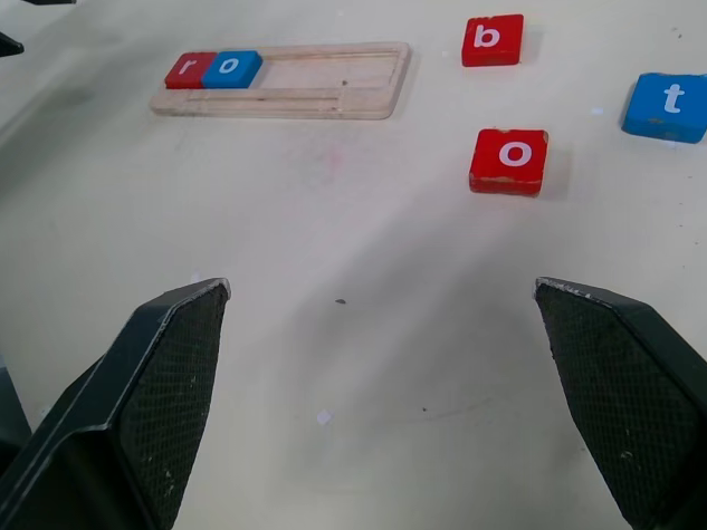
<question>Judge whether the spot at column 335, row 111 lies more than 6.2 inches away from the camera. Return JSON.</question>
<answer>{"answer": true}</answer>
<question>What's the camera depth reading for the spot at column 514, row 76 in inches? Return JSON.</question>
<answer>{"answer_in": 8.9}</answer>
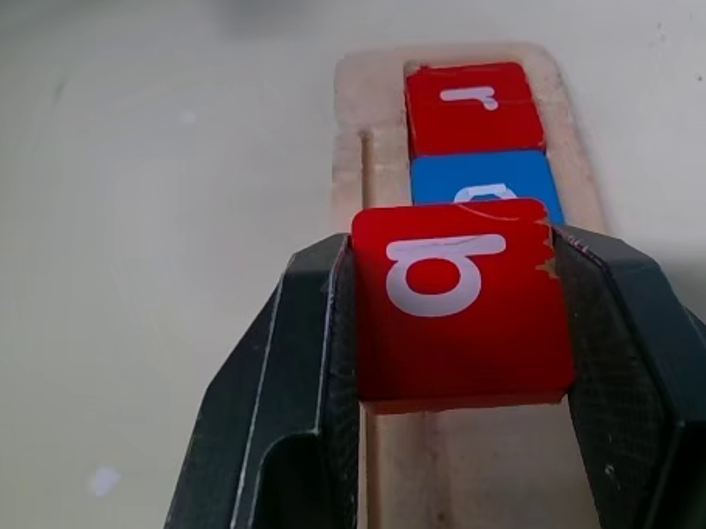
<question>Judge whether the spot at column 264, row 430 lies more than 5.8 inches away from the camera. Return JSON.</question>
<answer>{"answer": false}</answer>
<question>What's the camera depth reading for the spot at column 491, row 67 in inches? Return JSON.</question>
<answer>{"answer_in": 6.1}</answer>
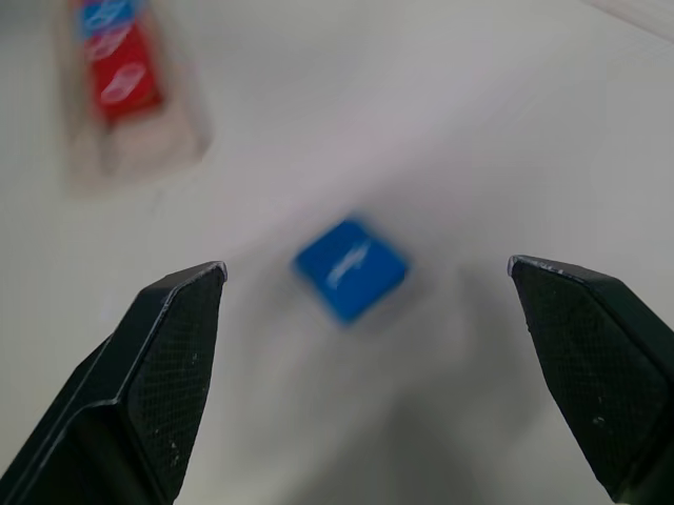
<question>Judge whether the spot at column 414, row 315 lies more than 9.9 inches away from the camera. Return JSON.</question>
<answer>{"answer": false}</answer>
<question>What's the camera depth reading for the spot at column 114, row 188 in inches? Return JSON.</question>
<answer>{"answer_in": 7.2}</answer>
